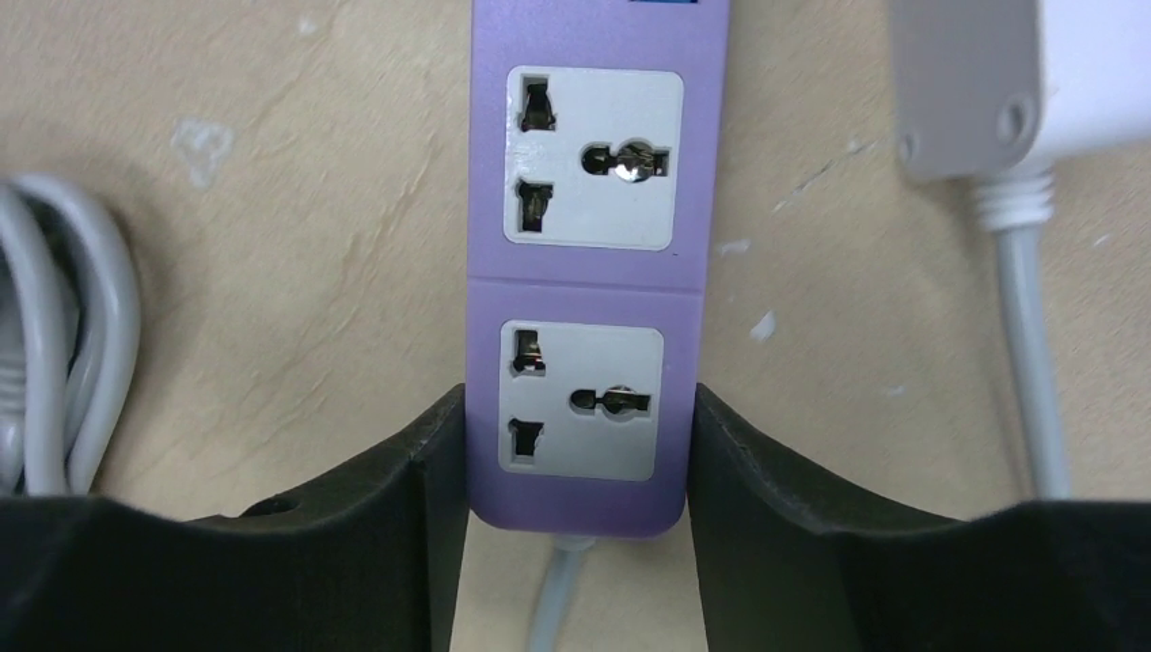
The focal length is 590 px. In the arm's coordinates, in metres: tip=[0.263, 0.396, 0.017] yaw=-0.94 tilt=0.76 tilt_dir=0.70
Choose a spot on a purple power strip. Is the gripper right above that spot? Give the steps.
Purple power strip: pixel (534, 281)
Where the gripper would land: (580, 395)
Error right in the image ≈ -0.006 m
Error up in the image ≈ 0.031 m
Image right, in the arm's axes = (cos(yaw), sin(yaw)) = (cos(-0.94), sin(-0.94)) = (0.590, -0.808)
Image up, in the arm's axes = (-sin(yaw), cos(yaw)) = (0.808, 0.590)
Move = error right · image right + error up · image up = -0.006 · (0.590, -0.808) + 0.031 · (0.808, 0.590) = (0.022, 0.023) m
Target = tip + move = (0.263, 0.396) + (0.022, 0.023) = (0.285, 0.419) m
Distance to move = √(0.022² + 0.023²) = 0.032 m
Lined up (within 0.02 m)? 0.032 ≥ 0.02, so no
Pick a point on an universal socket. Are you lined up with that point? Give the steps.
Universal socket: pixel (593, 121)
Where the gripper would land: (580, 395)
Error right in the image ≈ 0.006 m
Error up in the image ≈ 0.060 m
Image right, in the arm's axes = (cos(yaw), sin(yaw)) = (cos(-0.94), sin(-0.94)) = (0.590, -0.808)
Image up, in the arm's axes = (-sin(yaw), cos(yaw)) = (0.808, 0.590)
Move = error right · image right + error up · image up = 0.006 · (0.590, -0.808) + 0.060 · (0.808, 0.590) = (0.052, 0.031) m
Target = tip + move = (0.263, 0.396) + (0.052, 0.031) = (0.315, 0.427) m
Distance to move = √(0.052² + 0.031²) = 0.061 m
Lined up (within 0.02 m)? 0.061 ≥ 0.02, so no
